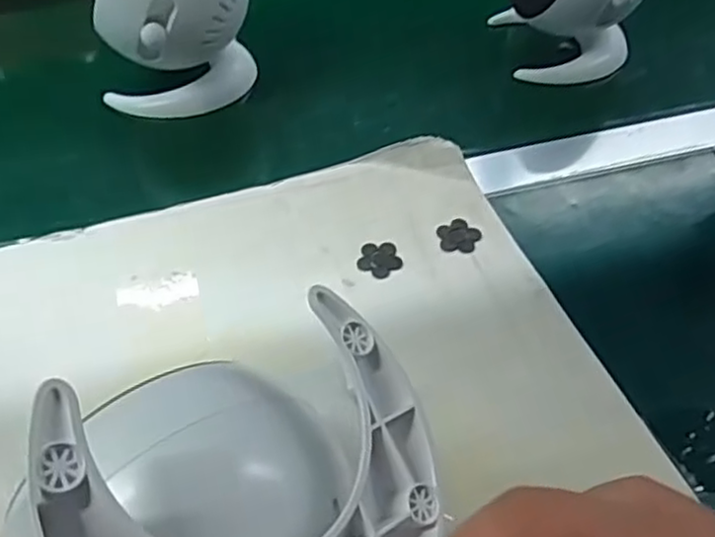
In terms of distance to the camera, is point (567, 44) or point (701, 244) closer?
point (701, 244)

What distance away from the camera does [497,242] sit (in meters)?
0.431

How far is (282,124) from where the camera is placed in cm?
72.8

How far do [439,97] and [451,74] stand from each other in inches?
0.92

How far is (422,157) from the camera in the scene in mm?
469

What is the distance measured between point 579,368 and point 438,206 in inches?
5.35

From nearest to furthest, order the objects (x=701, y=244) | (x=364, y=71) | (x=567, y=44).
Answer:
(x=701, y=244) < (x=567, y=44) < (x=364, y=71)

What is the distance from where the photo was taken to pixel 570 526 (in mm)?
159

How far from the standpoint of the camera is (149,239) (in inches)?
17.02

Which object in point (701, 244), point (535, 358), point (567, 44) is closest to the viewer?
point (535, 358)

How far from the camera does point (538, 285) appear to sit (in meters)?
0.409

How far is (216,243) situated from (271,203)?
47 millimetres

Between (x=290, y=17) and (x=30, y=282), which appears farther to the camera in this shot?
(x=290, y=17)

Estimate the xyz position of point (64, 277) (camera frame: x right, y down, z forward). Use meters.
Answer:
(-0.171, 0.005, 0.415)

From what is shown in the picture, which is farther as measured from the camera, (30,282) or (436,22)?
(436,22)

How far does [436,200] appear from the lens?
1.481 ft

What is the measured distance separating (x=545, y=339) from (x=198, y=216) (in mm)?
223

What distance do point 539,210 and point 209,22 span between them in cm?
25.4

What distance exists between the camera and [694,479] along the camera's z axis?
1.078 ft

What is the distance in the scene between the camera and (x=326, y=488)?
0.724 ft

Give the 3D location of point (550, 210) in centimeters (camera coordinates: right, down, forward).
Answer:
(12.4, -3.7, 45.5)

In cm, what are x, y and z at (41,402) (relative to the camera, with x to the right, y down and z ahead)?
(-7.8, 3.3, 17.5)

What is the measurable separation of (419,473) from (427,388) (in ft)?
0.466
